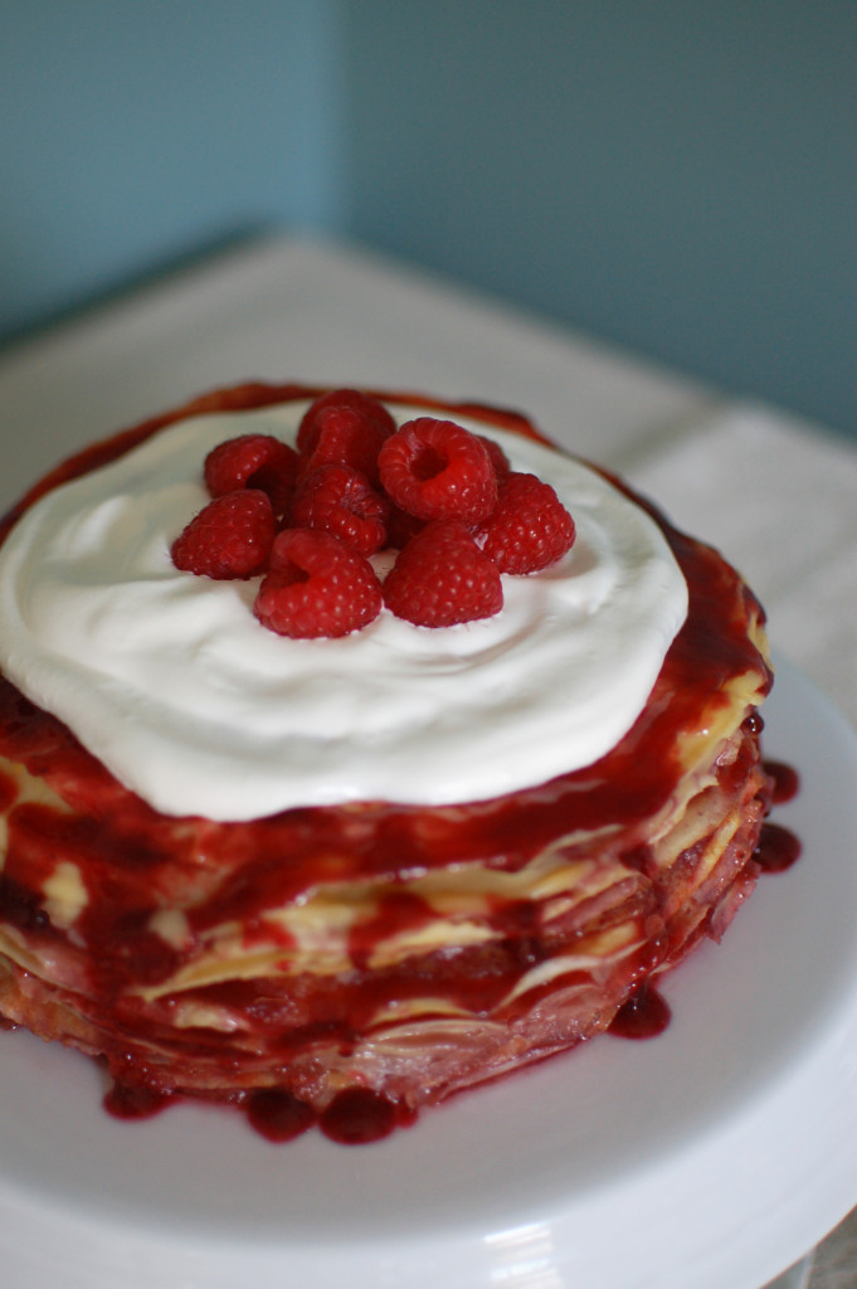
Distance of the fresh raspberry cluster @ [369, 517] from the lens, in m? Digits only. 0.398
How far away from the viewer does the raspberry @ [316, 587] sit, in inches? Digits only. 14.6
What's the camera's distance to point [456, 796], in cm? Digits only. 35.9
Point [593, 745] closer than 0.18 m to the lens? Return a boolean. False
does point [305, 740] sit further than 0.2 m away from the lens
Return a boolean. True
